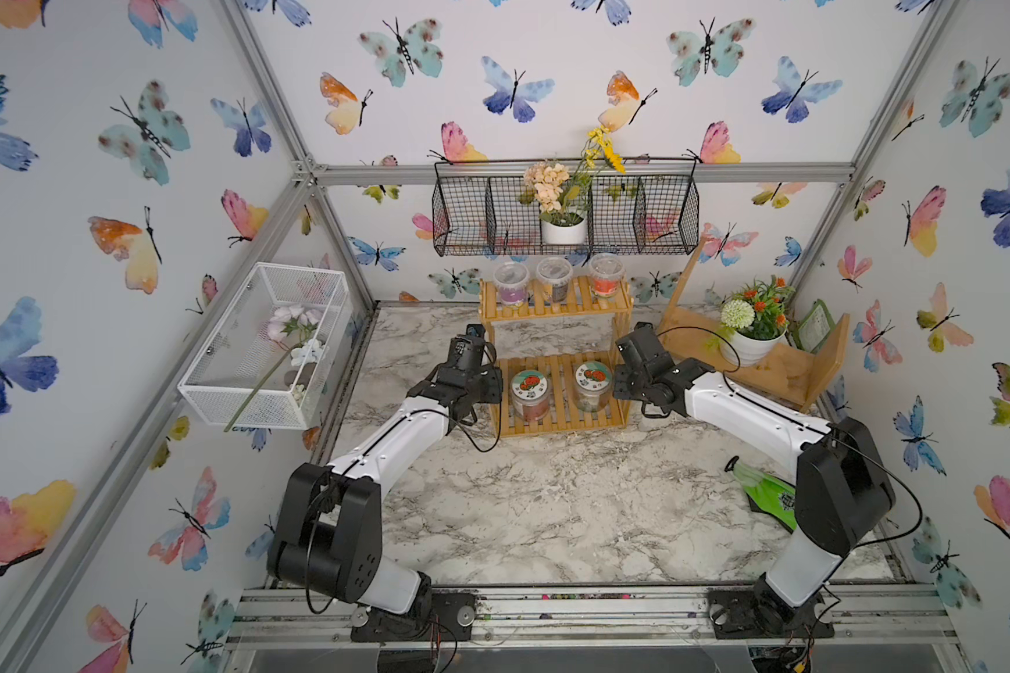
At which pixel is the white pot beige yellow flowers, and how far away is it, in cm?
(560, 190), 83.8 cm
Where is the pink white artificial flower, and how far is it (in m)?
(289, 325), 0.752 m
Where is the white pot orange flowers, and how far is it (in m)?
(753, 325), 0.914 m
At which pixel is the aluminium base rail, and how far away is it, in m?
(862, 615), 0.764 m
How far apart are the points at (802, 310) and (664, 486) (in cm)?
67.2
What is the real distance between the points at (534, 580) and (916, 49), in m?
1.169
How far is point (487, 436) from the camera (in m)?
0.974
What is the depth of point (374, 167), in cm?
95.9
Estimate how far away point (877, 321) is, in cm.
91.9
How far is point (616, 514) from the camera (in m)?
0.869
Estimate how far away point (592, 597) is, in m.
0.784
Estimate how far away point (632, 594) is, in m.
0.781
